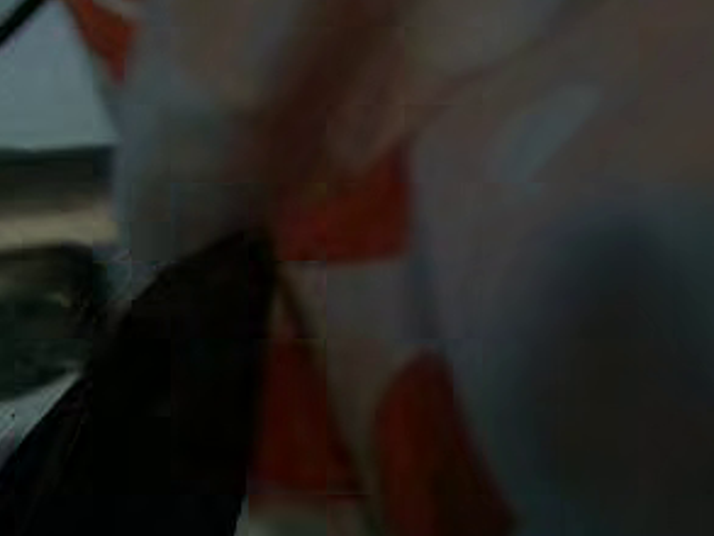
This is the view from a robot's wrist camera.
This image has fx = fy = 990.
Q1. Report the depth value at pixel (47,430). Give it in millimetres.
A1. The depth is 103 mm.

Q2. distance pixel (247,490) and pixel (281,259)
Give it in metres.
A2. Around 0.027 m.

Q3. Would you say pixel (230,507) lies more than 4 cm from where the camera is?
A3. Yes

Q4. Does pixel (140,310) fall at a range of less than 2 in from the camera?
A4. No

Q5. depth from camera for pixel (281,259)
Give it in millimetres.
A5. It's about 114 mm away.

